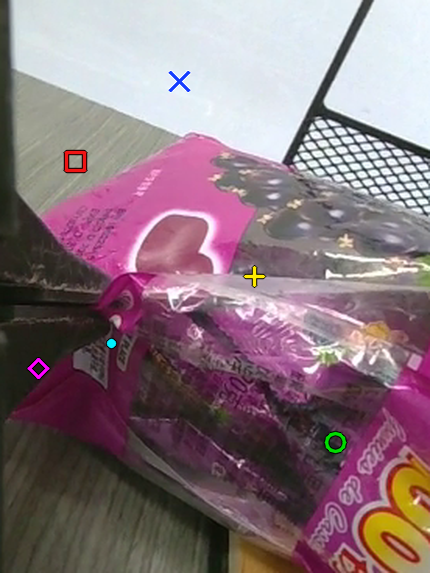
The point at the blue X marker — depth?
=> 499 mm
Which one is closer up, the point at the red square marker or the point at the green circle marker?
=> The point at the green circle marker
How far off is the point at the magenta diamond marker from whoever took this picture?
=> 94 mm
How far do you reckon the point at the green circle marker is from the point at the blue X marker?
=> 426 mm
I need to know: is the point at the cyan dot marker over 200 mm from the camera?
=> No
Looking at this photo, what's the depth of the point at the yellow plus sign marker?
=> 138 mm
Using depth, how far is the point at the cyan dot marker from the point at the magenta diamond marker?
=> 38 mm
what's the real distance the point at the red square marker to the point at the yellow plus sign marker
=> 240 mm
